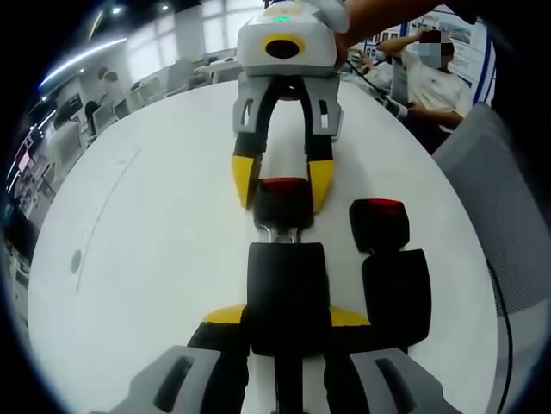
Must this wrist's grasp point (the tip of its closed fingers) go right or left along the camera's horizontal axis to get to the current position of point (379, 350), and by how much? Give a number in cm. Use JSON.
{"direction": "right", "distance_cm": 3.7}

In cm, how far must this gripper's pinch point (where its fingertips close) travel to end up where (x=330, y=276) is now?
4.6

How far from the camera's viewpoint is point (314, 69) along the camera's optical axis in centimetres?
11.3

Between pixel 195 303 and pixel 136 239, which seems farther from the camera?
pixel 136 239

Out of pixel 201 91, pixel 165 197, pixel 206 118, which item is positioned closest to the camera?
pixel 165 197

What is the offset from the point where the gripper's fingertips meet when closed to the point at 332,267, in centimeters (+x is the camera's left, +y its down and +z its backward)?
(-3.8, -2.1, -3.0)

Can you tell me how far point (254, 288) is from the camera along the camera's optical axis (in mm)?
108

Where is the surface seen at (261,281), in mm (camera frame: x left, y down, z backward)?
(14, 37, -110)

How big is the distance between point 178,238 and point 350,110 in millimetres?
403

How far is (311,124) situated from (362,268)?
0.427ft

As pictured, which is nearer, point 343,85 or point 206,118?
point 206,118

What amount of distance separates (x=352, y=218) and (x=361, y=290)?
0.207 feet

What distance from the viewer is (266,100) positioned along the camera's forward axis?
149 millimetres

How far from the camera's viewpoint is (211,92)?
0.45 meters

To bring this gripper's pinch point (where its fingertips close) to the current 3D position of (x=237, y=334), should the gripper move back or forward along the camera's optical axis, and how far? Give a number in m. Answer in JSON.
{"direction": "back", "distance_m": 0.040}

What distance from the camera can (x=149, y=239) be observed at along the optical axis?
16.0 centimetres

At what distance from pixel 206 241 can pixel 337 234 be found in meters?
0.12

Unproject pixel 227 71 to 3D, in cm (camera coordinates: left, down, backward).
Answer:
(75.7, -206.4, -177.4)

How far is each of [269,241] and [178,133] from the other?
0.30 m

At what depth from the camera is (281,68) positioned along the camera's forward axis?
117 millimetres

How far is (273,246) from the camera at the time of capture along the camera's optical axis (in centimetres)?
12.5

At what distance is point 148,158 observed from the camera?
0.25 m

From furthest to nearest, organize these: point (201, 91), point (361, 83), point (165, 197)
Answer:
point (361, 83), point (201, 91), point (165, 197)

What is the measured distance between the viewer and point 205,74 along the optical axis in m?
1.94

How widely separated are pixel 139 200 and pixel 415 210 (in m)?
0.36

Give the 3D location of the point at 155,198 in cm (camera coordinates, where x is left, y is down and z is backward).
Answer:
(16.3, -3.1, -19.1)

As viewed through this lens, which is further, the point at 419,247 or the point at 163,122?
the point at 163,122
